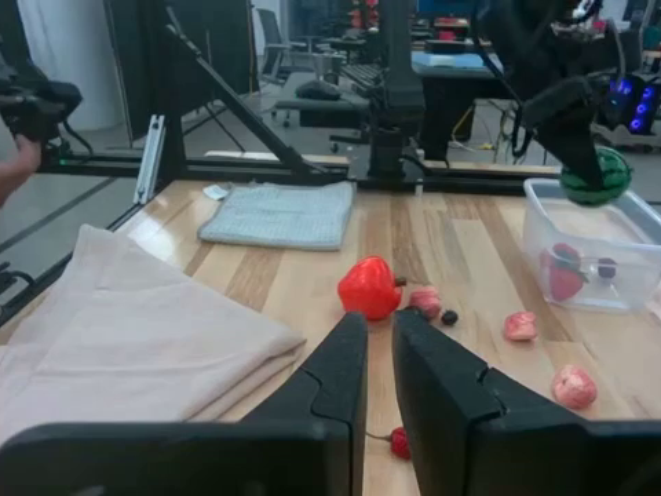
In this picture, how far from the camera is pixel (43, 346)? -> Around 14.5 inches.
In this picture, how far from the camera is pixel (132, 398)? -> Around 12.7 inches.
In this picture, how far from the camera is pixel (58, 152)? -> Around 30.6 inches.
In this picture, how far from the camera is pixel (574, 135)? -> Around 16.0 inches.
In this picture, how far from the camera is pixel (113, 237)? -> Around 20.8 inches.
